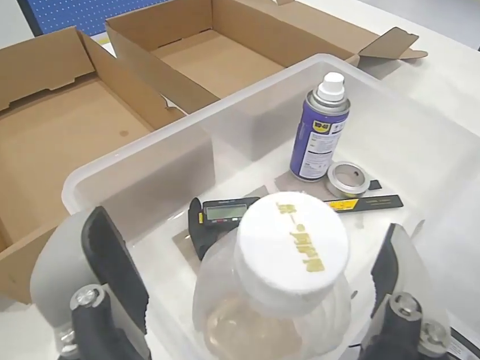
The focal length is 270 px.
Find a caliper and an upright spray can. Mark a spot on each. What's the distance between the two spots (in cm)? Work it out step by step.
Caliper: pixel (223, 215), depth ≈ 26.7 cm
Upright spray can: pixel (320, 132), depth ≈ 26.1 cm
Offset in the image plane ≈ 12.2 cm
Depth offset = 26.7 − 26.1 = 0.6 cm
Straight-line distance = √(offset in the image plane² + depth offset²) = √(12.2² + 0.6²) = 12.2 cm
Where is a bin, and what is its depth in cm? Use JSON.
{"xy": [145, 171], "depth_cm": 21.9}
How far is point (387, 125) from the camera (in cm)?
28.9
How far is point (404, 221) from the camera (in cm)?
29.8
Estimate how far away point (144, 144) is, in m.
0.204
